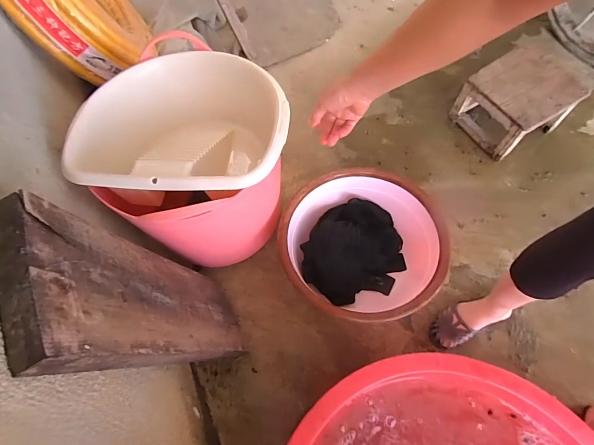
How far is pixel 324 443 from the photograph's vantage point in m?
0.666

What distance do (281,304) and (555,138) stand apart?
1.023m

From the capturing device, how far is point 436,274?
77.8 cm

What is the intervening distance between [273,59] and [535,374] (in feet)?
4.401

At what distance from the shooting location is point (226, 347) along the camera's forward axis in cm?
73.5

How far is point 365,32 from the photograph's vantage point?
140.4cm

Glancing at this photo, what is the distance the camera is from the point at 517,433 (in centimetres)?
67.0

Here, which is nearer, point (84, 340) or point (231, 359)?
point (84, 340)

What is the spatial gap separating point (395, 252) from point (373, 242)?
7.0cm

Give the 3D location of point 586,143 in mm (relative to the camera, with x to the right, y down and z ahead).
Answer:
(914, -247, 1101)

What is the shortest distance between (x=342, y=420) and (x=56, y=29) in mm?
1102

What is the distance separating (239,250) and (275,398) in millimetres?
395

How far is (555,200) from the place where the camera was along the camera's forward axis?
1014 mm

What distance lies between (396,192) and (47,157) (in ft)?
2.665

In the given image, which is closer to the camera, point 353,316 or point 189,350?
point 189,350

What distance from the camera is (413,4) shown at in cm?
149.4

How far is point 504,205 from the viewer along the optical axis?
101.7cm

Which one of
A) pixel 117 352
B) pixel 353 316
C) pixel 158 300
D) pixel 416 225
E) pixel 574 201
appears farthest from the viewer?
pixel 574 201

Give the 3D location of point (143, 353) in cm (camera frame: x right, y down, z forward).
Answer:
(-23.3, 19.9, 49.5)

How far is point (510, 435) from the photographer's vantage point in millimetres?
668

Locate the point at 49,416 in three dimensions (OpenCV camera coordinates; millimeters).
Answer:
(-277, 217, 360)

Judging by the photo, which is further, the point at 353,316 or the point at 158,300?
the point at 353,316

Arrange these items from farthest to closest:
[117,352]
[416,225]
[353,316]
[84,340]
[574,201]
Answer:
[574,201]
[416,225]
[353,316]
[117,352]
[84,340]
